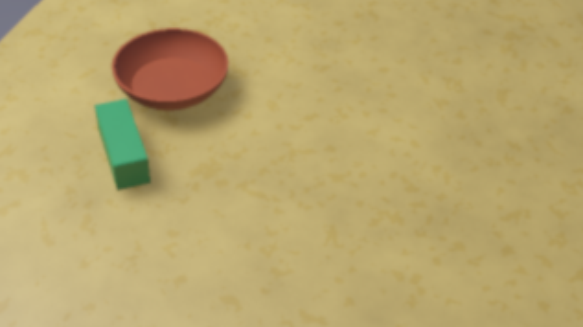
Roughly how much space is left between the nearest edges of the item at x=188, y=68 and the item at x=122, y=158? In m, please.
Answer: 0.005
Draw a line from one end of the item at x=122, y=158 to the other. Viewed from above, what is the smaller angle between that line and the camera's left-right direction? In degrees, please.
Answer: 70
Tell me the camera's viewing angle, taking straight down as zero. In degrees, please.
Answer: 45
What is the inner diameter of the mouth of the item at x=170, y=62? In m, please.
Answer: 0.079
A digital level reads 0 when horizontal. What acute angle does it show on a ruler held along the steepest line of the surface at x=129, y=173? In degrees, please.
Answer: 89
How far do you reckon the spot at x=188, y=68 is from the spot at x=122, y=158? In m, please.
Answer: 0.120
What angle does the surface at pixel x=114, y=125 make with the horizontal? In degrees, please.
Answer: 0
